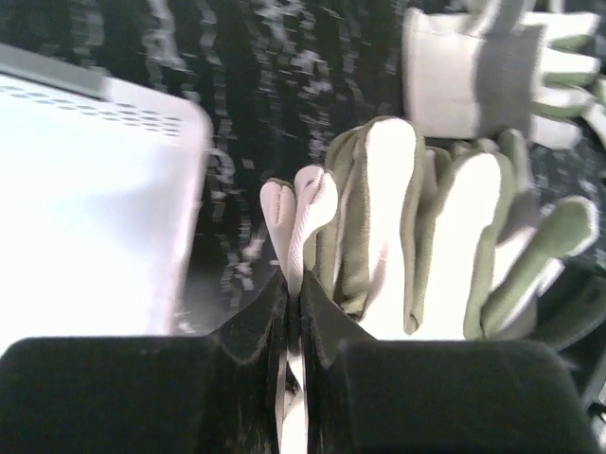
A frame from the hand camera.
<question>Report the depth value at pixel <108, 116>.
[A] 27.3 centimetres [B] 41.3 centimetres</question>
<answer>A</answer>
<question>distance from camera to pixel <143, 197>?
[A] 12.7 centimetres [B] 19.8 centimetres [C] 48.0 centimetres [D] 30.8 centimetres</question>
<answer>D</answer>
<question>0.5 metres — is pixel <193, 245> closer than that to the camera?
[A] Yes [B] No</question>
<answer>A</answer>
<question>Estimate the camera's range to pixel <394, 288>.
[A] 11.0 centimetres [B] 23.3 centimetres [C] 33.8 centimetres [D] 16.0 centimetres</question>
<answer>D</answer>
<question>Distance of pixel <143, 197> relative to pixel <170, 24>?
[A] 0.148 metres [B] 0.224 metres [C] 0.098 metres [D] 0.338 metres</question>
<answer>A</answer>
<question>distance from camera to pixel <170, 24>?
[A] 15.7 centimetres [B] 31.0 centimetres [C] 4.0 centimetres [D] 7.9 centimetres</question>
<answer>B</answer>
